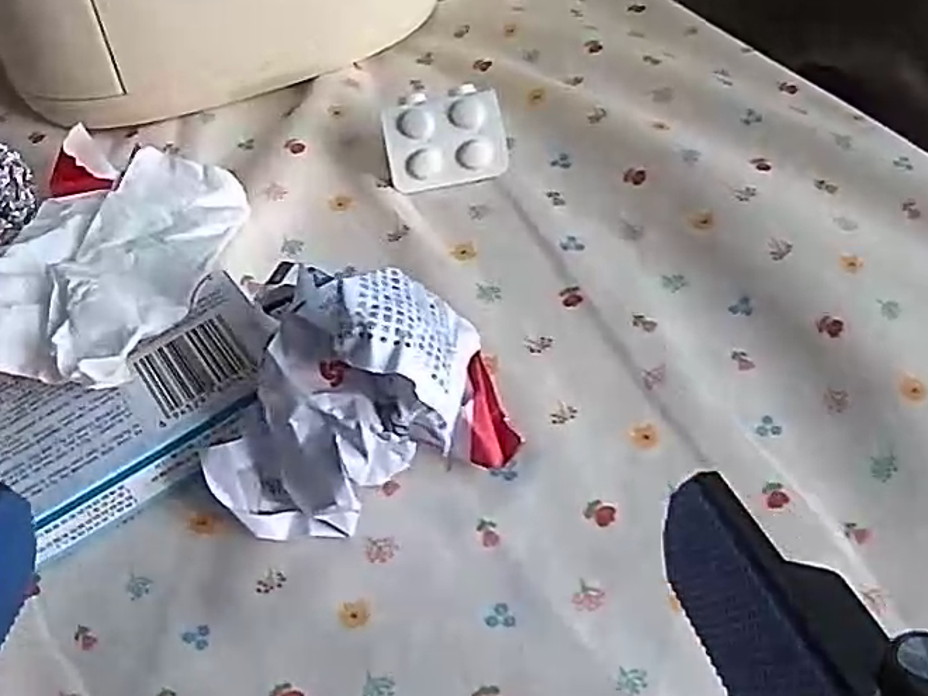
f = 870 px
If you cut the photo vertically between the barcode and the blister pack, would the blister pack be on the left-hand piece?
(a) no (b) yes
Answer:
(a) no
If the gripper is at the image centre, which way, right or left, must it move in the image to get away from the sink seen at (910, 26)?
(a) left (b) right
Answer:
(a) left
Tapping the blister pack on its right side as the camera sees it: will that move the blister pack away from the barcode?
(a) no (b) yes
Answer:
(a) no
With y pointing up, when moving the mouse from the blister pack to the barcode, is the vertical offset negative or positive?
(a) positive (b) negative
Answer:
(b) negative
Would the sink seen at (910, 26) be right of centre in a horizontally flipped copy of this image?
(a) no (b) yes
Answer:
(a) no
